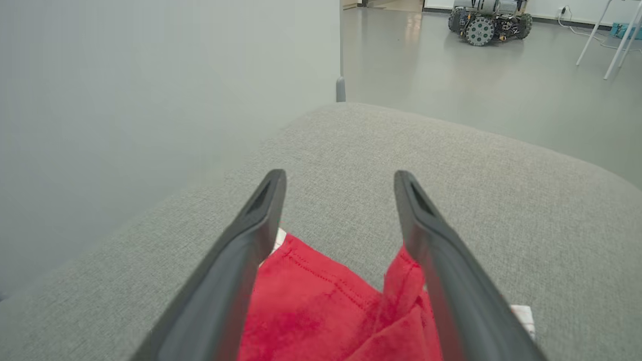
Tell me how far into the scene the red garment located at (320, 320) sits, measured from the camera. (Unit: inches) 7.2
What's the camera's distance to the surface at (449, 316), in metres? 0.066
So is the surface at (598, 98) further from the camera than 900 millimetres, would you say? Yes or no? yes
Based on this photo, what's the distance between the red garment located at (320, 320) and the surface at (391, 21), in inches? 139.7
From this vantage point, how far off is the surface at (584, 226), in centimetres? 24.9
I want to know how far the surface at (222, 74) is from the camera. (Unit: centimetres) 59.7
